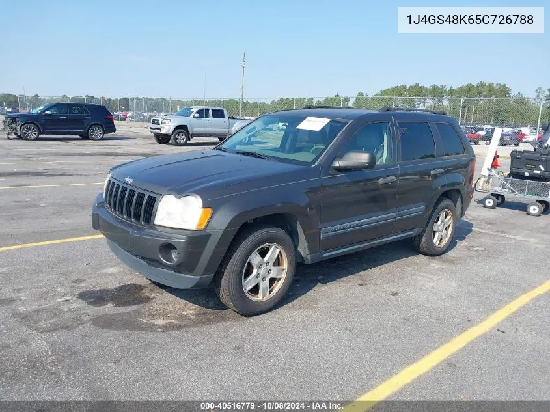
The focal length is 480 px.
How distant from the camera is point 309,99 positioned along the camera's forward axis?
1242 inches

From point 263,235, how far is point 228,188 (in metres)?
0.51

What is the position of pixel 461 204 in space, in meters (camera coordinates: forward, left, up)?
(6.57, -2.55, 0.03)

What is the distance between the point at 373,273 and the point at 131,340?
2875 mm

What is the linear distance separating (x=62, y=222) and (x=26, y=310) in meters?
3.16

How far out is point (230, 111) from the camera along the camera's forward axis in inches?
1535

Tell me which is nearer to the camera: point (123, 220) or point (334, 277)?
point (123, 220)

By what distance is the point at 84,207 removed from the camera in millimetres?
8031

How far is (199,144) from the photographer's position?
2512 cm

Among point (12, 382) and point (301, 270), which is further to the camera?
point (301, 270)

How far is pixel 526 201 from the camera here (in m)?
11.0

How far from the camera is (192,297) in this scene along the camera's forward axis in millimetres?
4512

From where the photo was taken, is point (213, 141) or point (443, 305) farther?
point (213, 141)

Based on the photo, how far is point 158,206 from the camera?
385 centimetres

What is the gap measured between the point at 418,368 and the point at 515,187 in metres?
7.35

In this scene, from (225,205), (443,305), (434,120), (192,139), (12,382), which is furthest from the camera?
(192,139)

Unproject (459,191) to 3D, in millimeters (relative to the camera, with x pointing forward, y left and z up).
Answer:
(6453, -2470, 192)

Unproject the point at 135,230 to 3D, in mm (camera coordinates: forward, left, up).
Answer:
(3951, 1149, -203)

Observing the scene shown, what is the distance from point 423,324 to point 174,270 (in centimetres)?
220

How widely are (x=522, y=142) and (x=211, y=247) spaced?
2935cm

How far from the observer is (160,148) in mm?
20578

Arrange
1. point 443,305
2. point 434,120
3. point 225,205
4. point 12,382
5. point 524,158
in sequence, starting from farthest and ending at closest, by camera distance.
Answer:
1. point 524,158
2. point 434,120
3. point 443,305
4. point 225,205
5. point 12,382

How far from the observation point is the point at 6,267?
4.99m
